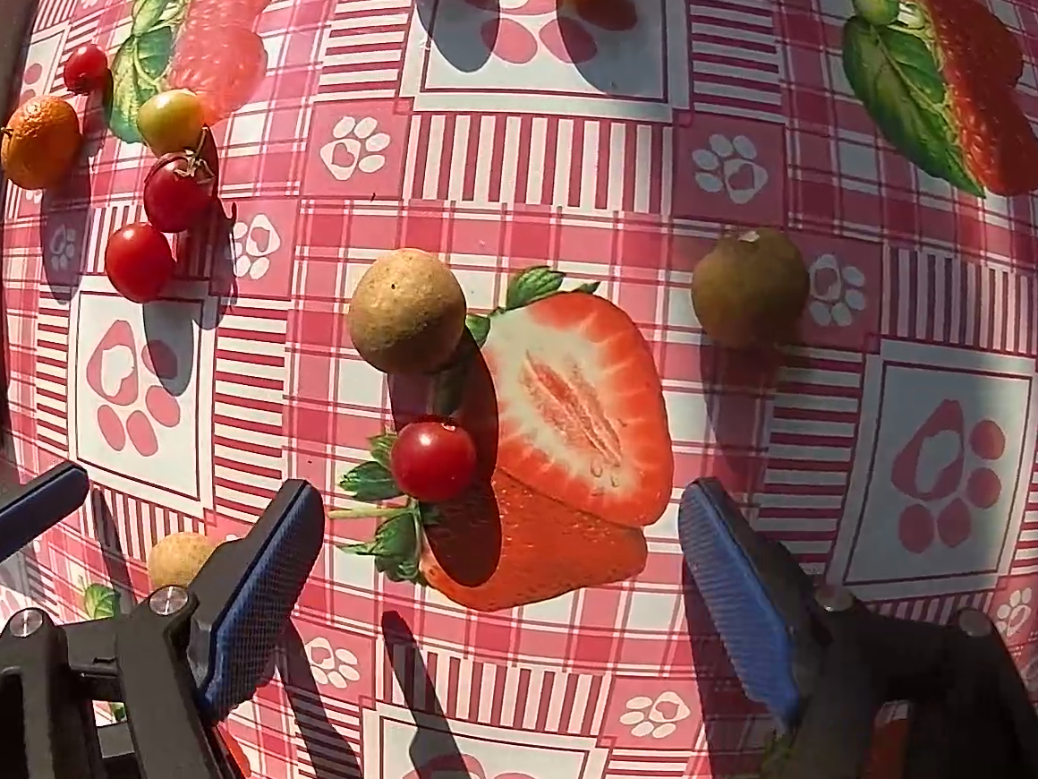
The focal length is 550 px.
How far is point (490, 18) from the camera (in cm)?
13.2
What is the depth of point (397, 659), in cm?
13.7
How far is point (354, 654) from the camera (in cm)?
13.9
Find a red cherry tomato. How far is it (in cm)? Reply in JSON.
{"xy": [430, 457], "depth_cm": 11.9}
